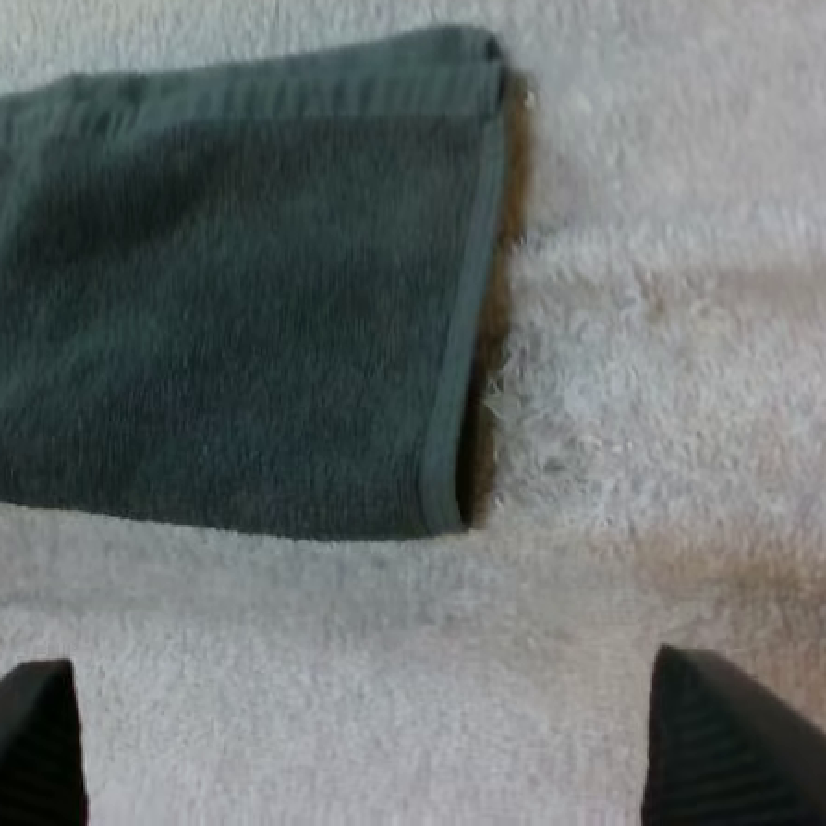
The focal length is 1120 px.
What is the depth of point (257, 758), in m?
0.30
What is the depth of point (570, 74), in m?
0.29
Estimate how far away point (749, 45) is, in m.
0.28
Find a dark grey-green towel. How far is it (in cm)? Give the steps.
Pixel: (178, 298)
Edge pixels: (79, 508), (128, 75)
Apparent span = √((128 − 79)² + (508 − 75)²) = 436 px
True span ≈ 13.4 cm
Depth = focal length × true span ÷ apparent span = 1120 × 13.4 ÷ 436 = 34.4 cm
